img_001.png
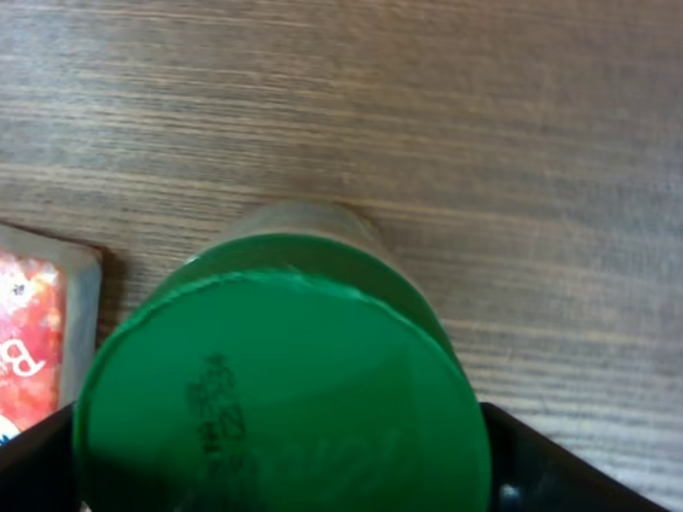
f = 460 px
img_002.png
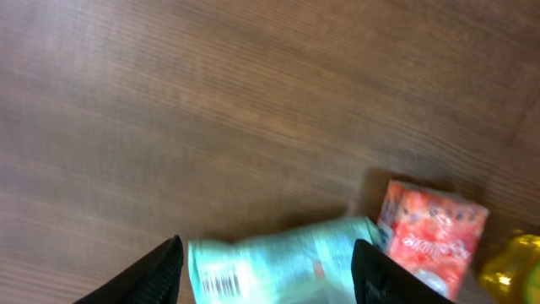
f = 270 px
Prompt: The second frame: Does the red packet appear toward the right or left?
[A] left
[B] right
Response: [B] right

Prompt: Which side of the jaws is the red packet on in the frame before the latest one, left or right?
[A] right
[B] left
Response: [B] left

